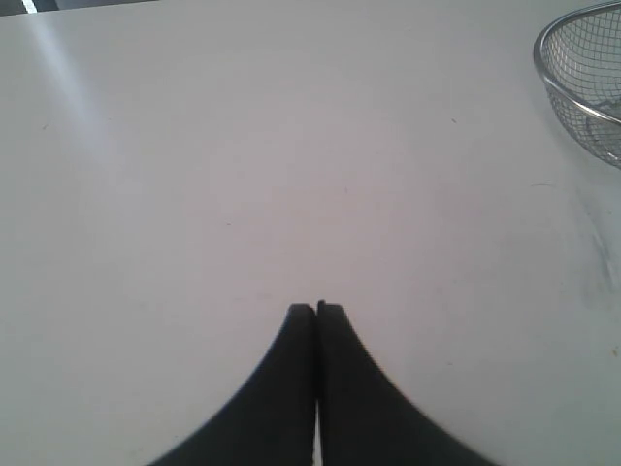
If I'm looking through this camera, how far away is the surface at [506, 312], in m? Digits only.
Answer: 0.261
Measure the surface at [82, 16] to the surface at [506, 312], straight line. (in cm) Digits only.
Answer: 65.6
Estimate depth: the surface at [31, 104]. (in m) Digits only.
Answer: 0.480
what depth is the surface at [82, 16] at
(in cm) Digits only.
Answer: 65.6
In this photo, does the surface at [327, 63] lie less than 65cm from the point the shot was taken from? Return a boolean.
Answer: True
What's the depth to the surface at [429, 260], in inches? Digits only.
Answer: 11.5
